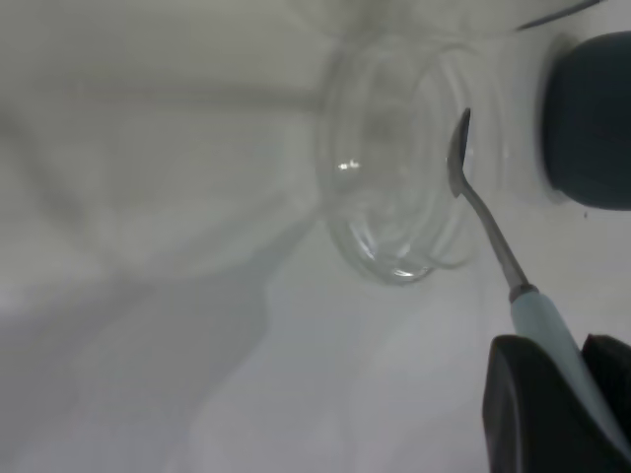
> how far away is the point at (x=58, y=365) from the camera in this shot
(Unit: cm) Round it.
around 14 cm
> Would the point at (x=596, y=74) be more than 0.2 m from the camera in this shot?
yep
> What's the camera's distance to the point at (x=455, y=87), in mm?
around 256 mm
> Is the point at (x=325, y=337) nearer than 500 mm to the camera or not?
yep
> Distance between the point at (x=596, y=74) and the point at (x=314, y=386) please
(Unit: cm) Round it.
around 22 cm
